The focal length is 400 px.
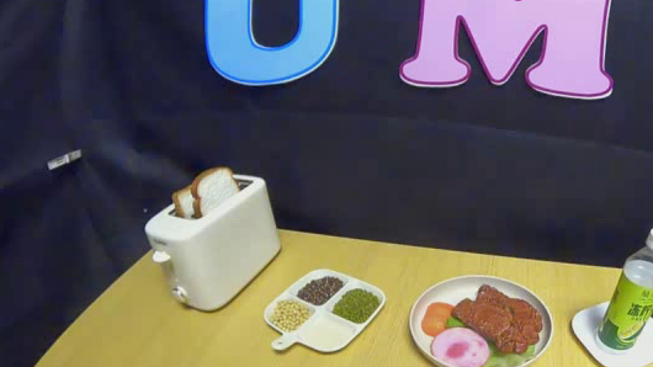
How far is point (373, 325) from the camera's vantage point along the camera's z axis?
1.798 ft

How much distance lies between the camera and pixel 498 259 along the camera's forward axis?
2.169ft

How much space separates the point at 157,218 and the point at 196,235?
11.0 cm

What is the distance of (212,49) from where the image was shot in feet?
2.43

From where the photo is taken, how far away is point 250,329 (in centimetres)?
58.1

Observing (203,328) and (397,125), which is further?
(397,125)

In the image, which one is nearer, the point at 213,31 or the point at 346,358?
the point at 346,358

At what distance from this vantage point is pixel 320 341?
0.52m

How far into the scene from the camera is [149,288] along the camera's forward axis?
73.2cm

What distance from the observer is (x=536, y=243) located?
2.176 ft

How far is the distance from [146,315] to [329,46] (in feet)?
1.99

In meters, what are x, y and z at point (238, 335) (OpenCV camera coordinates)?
(-0.149, 0.251, 0.570)

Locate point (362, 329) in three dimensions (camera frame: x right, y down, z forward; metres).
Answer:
(0.043, 0.237, 0.543)

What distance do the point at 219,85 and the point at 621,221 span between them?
819 millimetres

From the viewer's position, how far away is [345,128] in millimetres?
714

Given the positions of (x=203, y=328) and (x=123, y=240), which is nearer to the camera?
(x=203, y=328)

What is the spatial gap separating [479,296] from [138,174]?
0.89 metres
